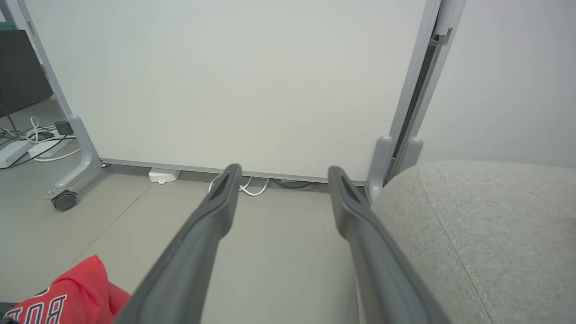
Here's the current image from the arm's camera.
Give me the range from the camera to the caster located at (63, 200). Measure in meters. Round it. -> About 0.65 metres
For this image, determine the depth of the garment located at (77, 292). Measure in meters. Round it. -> About 0.19 metres
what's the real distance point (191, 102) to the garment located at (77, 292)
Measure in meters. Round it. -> About 0.51 metres
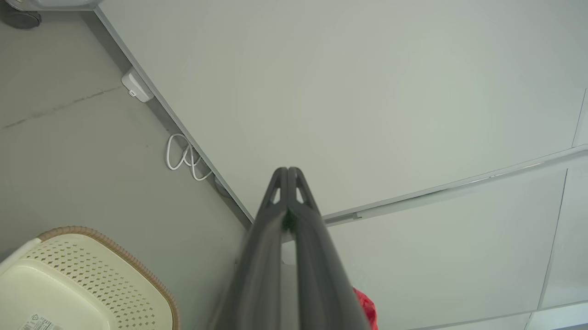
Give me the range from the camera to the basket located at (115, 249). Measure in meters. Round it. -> About 0.36 metres
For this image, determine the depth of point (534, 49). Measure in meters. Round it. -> About 0.55 metres
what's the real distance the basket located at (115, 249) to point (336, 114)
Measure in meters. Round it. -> About 0.61 metres
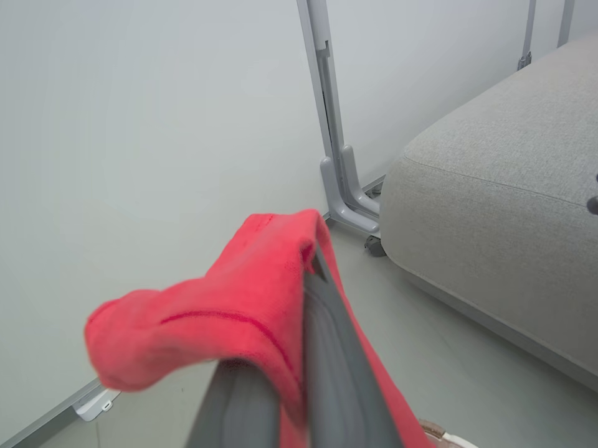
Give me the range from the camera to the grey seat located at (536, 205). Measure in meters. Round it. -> About 0.36 metres
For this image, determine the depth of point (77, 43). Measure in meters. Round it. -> About 0.41 metres
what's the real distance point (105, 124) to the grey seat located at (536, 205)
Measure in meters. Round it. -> About 0.62 metres
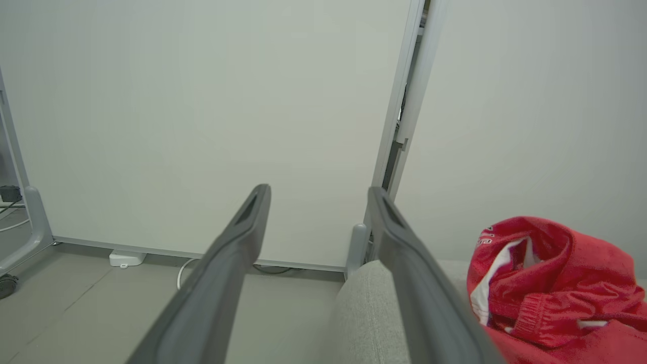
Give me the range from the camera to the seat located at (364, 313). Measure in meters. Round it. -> About 0.34 metres
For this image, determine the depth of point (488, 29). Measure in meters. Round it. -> About 0.53 metres
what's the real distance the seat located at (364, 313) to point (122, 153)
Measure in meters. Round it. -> About 0.70 metres
